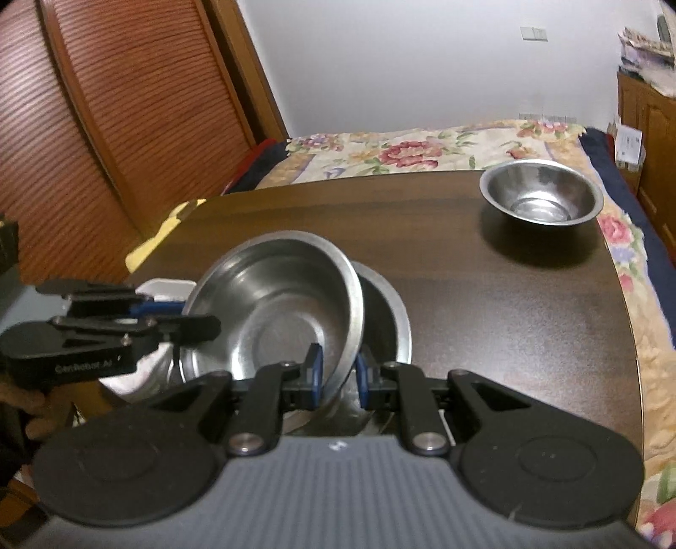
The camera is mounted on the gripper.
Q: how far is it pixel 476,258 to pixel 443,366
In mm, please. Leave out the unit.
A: 118
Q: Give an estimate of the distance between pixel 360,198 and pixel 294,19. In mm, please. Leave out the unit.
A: 2181
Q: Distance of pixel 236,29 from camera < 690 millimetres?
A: nope
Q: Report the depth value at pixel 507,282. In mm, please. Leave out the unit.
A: 241
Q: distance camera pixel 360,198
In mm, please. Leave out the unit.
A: 414
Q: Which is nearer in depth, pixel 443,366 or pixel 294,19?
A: pixel 443,366
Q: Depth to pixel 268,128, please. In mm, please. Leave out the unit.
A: 1456
